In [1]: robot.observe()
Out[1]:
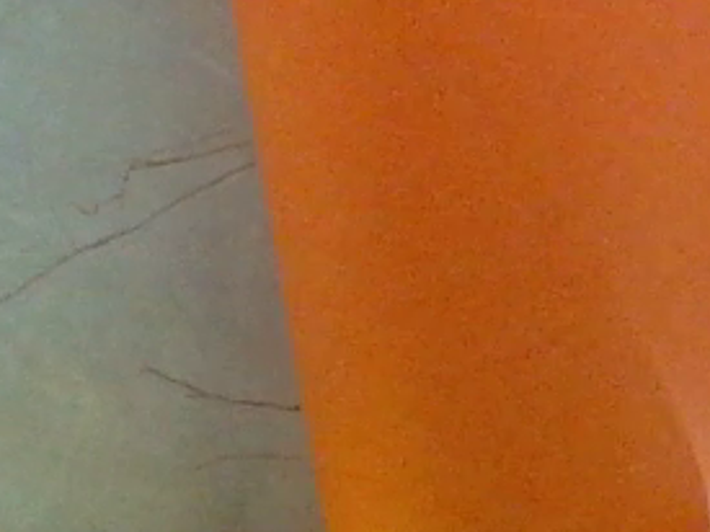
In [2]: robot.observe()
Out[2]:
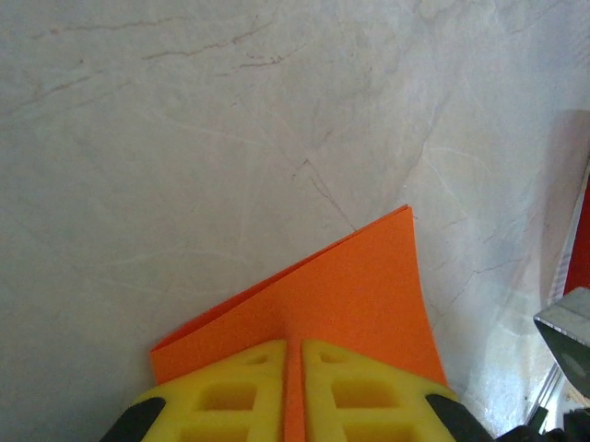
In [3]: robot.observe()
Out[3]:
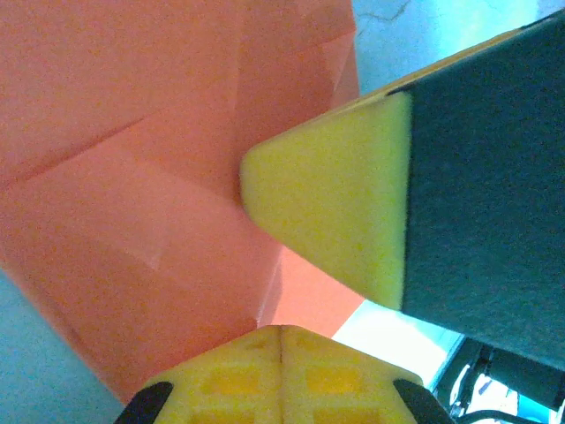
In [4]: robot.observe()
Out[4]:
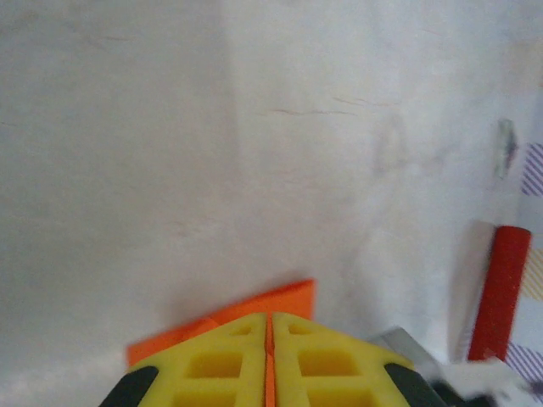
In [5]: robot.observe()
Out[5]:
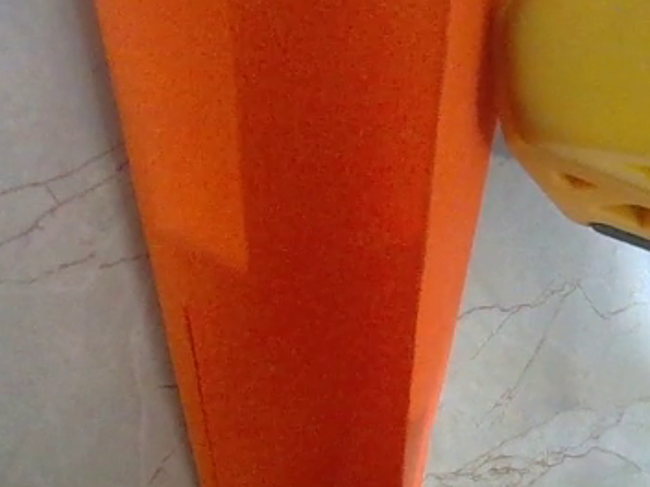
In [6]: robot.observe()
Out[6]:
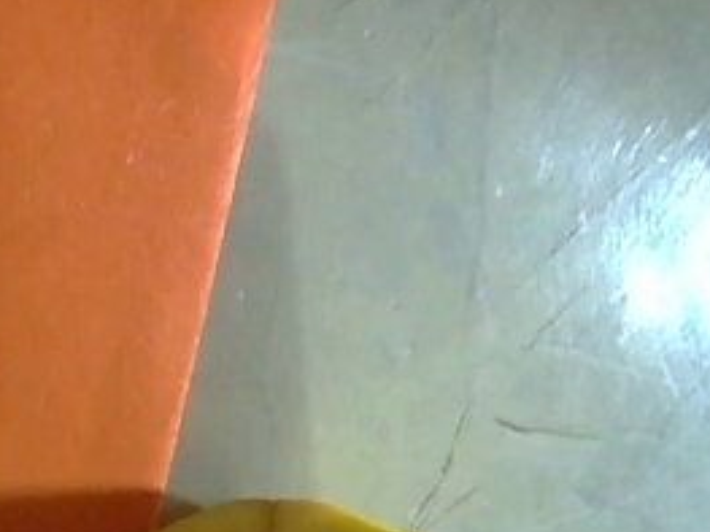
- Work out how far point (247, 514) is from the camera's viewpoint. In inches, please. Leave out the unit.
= 3.5
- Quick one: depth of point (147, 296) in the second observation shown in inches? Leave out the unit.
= 2.6
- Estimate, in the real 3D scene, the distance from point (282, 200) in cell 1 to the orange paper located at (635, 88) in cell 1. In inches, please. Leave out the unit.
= 1.2
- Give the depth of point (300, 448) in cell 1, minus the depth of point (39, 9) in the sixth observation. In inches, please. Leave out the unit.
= 1.0
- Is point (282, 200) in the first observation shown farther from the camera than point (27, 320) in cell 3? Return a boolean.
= true
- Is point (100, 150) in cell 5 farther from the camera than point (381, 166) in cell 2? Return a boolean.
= false
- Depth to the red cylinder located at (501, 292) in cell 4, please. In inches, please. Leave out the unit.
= 16.3
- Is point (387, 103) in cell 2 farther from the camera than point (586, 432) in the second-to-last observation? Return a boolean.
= false
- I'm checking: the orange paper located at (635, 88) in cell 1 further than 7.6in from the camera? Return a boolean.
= false
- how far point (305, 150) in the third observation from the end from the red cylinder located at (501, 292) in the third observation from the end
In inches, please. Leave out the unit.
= 15.7
